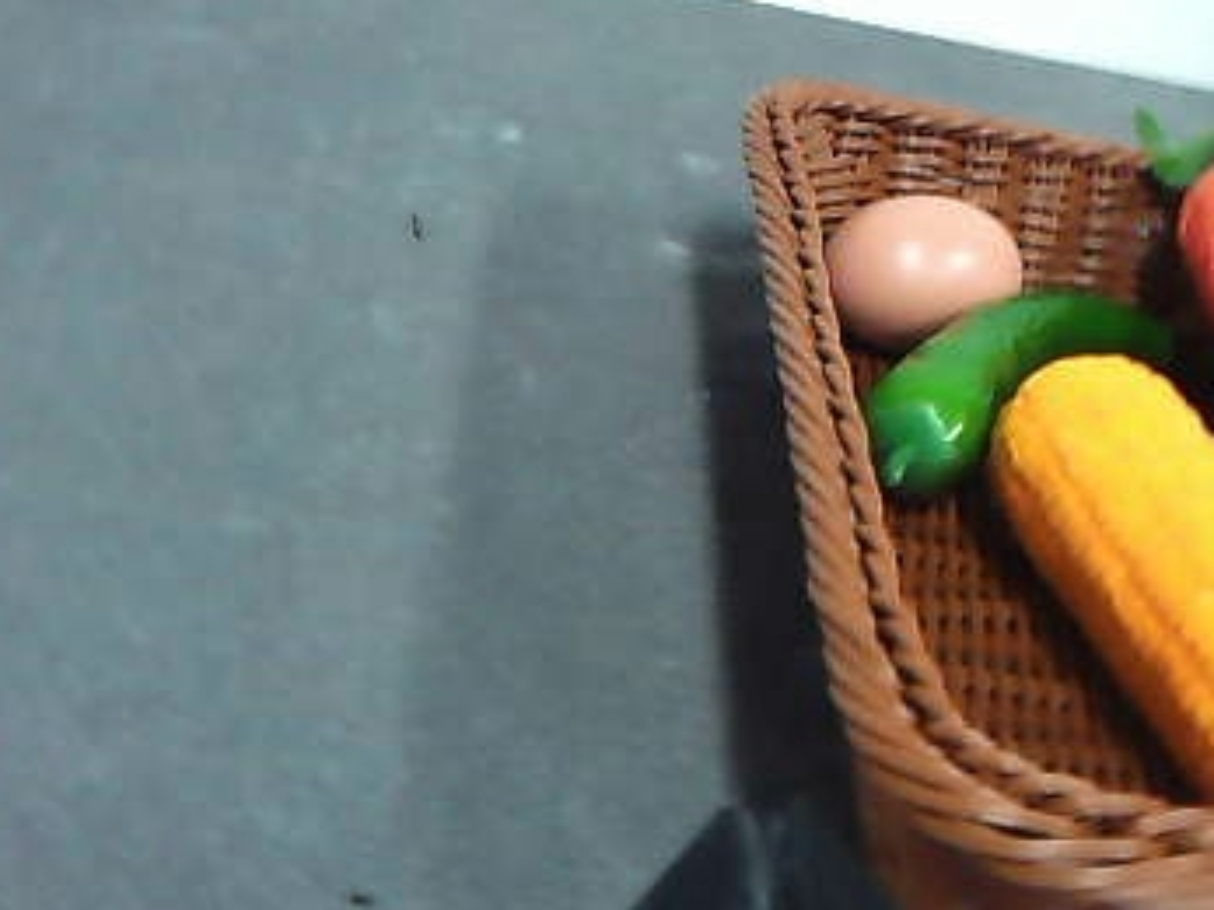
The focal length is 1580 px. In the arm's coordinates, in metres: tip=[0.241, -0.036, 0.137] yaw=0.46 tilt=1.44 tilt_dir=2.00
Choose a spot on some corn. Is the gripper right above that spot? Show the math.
Corn: pixel (1212, 596)
Where the gripper would land: below the picture
Error right in the picture ≈ 0.101 m
Error up in the picture ≈ 0.159 m
Picture right, in the arm's axes = (cos(yaw), sin(yaw)) = (cos(0.46), sin(0.46)) = (0.896, 0.444)
Picture up, in the arm's axes = (-sin(yaw), cos(yaw)) = (-0.444, 0.896)
Move = error right × picture right + error up × picture up = 0.101 × (0.896, 0.444) + 0.159 × (-0.444, 0.896) = (0.020, 0.187) m
Target = tip + move = (0.241, -0.036) + (0.020, 0.187) = (0.261, 0.151) m
Distance to move = √(0.020² + 0.187²) = 0.188 m
Lined up (within 0.02 m)? 0.188 ≥ 0.02, so no
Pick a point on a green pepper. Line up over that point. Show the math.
Green pepper: pixel (991, 376)
Where the gripper would land: below the picture
Error right in the picture ≈ 0.071 m
Error up in the picture ≈ 0.251 m
Picture right, in the arm's axes = (cos(yaw), sin(yaw)) = (cos(0.46), sin(0.46)) = (0.896, 0.444)
Picture up, in the arm's axes = (-sin(yaw), cos(yaw)) = (-0.444, 0.896)
Move = error right × picture right + error up × picture up = 0.071 × (0.896, 0.444) + 0.251 × (-0.444, 0.896) = (-0.048, 0.256) m
Target = tip + move = (0.241, -0.036) + (-0.048, 0.256) = (0.193, 0.220) m
Distance to move = √((-0.048)² + 0.256²) = 0.260 m
Lined up before moving (within 0.02 m)? 0.260 ≥ 0.02, so no
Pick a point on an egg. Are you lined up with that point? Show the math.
Egg: pixel (921, 264)
Where the gripper would land: below the picture
Error right in the picture ≈ 0.056 m
Error up in the picture ≈ 0.299 m
Picture right, in the arm's axes = (cos(yaw), sin(yaw)) = (cos(0.46), sin(0.46)) = (0.896, 0.444)
Picture up, in the arm's axes = (-sin(yaw), cos(yaw)) = (-0.444, 0.896)
Move = error right × picture right + error up × picture up = 0.056 × (0.896, 0.444) + 0.299 × (-0.444, 0.896) = (-0.083, 0.293) m
Target = tip + move = (0.241, -0.036) + (-0.083, 0.293) = (0.158, 0.257) m
Distance to move = √((-0.083)² + 0.293²) = 0.305 m
Lined up (within 0.02 m)? 0.305 ≥ 0.02, so no
